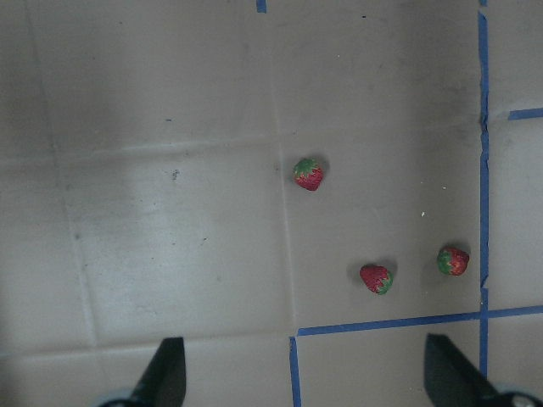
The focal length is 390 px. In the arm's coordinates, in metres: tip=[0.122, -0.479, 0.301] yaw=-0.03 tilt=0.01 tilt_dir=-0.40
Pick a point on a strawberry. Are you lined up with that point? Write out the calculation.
Strawberry: at (308, 171)
Spot straight below the gripper: (283, 225)
Error right in the picture ≈ 0.027 m
Error up in the picture ≈ 0.064 m
Picture right, in the arm's axes = (cos(yaw), sin(yaw)) = (cos(-0.03), sin(-0.03)) = (1.000, -0.030)
Picture up, in the arm's axes = (-sin(yaw), cos(yaw)) = (0.030, 1.000)
Move = error right × picture right + error up × picture up = 0.027 × (1.000, -0.030) + 0.064 × (0.030, 1.000) = (0.029, 0.063) m
Target = tip + move = (0.122, -0.479) + (0.029, 0.063) = (0.151, -0.416) m
Length of the move = √(0.029² + 0.063²) = 0.069 m
Lined up (within 0.02 m)? 0.069 ≥ 0.02, so no
